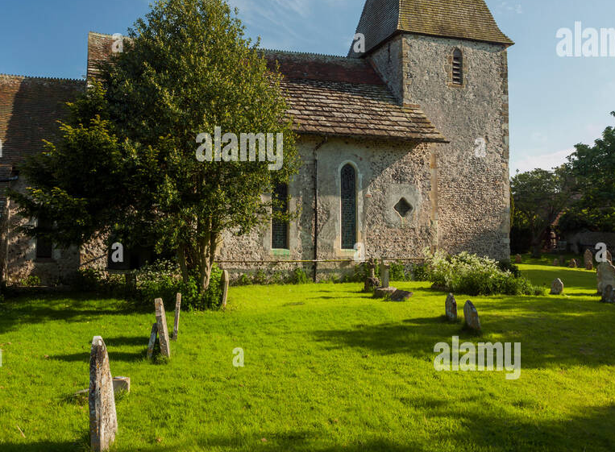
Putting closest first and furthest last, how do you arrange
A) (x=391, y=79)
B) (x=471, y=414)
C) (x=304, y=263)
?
(x=471, y=414)
(x=304, y=263)
(x=391, y=79)

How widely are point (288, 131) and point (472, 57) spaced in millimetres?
12809

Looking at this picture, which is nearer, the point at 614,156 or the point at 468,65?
the point at 468,65

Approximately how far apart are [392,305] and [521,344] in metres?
4.24

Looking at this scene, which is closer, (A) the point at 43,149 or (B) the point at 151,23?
(B) the point at 151,23

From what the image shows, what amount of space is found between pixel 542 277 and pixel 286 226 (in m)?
13.3

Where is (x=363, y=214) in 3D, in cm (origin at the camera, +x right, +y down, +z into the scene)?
(218, -53, 2060)

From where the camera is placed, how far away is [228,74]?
14.0 meters

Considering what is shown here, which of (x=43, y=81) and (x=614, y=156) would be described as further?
(x=614, y=156)

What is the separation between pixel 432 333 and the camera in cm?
1212

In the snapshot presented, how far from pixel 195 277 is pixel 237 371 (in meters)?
6.29

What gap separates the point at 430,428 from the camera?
709cm

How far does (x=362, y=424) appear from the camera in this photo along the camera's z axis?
7.07m

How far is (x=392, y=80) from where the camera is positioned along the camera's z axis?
76.7 ft

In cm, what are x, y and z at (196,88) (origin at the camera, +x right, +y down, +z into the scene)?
(-316, -391, 1318)

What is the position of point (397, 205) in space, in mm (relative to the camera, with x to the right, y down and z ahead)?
(3690, -964, 21319)

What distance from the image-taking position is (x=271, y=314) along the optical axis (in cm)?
1371

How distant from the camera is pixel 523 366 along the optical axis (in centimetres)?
1025

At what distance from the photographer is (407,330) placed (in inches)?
486

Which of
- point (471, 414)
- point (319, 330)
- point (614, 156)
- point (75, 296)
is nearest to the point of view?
point (471, 414)

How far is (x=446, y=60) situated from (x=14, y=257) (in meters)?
20.6

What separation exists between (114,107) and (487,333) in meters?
11.5

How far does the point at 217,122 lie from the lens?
13.4 m
